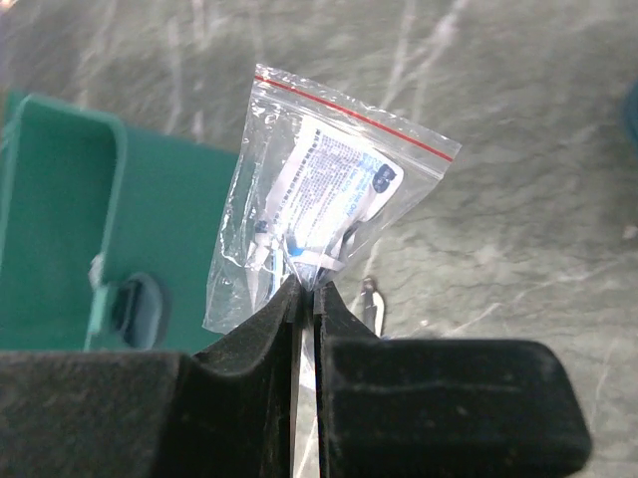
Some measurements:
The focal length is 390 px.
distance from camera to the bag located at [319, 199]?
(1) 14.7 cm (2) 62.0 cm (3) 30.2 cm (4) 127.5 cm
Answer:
(1) 14.7 cm
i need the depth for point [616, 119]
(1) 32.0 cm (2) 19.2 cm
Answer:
(2) 19.2 cm
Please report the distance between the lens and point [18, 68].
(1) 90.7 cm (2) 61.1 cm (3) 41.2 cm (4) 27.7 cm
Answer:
(2) 61.1 cm
